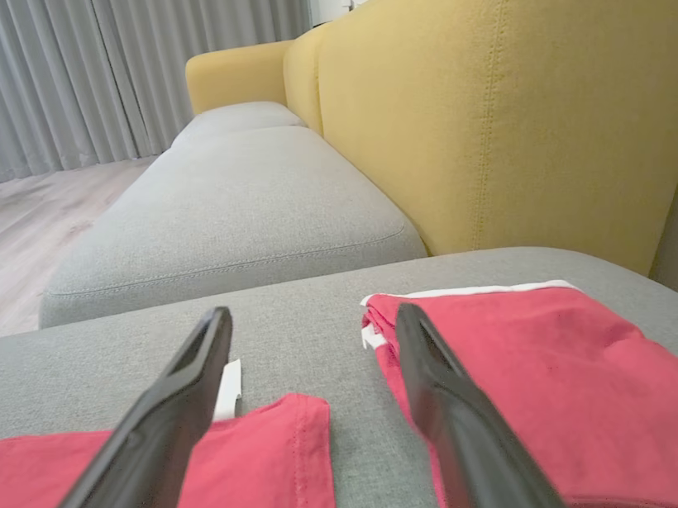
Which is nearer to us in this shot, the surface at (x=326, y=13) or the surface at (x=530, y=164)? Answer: The surface at (x=530, y=164) sits closer.
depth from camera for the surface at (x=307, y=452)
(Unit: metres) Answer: The depth is 0.191 m.
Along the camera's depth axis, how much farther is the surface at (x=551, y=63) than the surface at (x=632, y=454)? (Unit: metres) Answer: The surface at (x=551, y=63) is farther by 0.296 m.
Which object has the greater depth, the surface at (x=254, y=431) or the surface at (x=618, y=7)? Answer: Looks like the surface at (x=618, y=7).
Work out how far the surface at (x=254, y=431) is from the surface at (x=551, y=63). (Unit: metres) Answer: ~0.473 m
